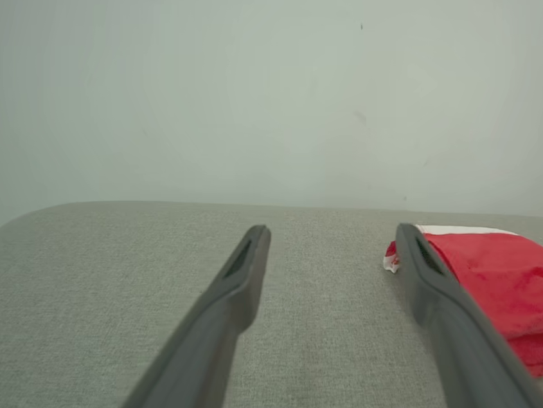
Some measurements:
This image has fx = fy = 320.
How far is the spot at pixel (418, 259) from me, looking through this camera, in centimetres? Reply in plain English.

The spot at pixel (418, 259) sits 8.2 centimetres from the camera.

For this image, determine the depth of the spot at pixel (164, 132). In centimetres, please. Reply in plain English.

From the lens, the spot at pixel (164, 132) is about 58.2 centimetres away.

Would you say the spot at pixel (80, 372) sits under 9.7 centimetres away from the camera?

No

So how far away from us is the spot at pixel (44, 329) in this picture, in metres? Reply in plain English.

Measured from the camera, the spot at pixel (44, 329) is 0.247 metres away.

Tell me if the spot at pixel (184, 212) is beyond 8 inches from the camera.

Yes

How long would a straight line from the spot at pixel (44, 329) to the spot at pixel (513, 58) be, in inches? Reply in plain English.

A straight line from the spot at pixel (44, 329) to the spot at pixel (513, 58) would be 28.8 inches long.

